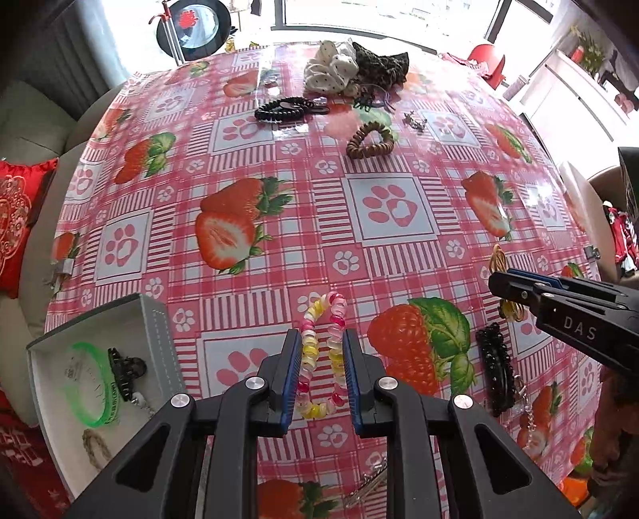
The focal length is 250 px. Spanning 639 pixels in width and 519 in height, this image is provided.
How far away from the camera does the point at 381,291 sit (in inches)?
7.03

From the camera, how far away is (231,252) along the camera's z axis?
18.3 centimetres

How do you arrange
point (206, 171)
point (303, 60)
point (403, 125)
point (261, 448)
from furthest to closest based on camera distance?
1. point (303, 60)
2. point (403, 125)
3. point (206, 171)
4. point (261, 448)

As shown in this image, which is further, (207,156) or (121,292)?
(207,156)

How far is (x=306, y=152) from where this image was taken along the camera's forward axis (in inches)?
8.64

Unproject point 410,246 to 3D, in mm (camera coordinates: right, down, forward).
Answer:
(72, -21, 191)

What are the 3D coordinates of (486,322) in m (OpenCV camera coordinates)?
(0.140, 0.042, 0.173)

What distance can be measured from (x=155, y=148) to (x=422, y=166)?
308 mm

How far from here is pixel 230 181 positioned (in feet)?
0.673

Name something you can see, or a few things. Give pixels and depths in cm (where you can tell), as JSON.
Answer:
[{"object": "strawberry-print counter", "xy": [280, 168], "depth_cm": 21.1}, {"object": "white tray", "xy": [100, 319]}, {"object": "pink-and-yellow spiral hair tie", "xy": [324, 351]}]

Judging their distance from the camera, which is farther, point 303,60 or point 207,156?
point 303,60

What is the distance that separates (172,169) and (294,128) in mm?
138

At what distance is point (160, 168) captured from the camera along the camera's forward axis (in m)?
0.210

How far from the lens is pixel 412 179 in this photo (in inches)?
8.49

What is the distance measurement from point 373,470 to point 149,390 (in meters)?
0.177

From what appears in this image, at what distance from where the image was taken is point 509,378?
14.9cm

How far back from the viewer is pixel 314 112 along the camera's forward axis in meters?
0.242

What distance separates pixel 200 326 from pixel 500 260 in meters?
0.240
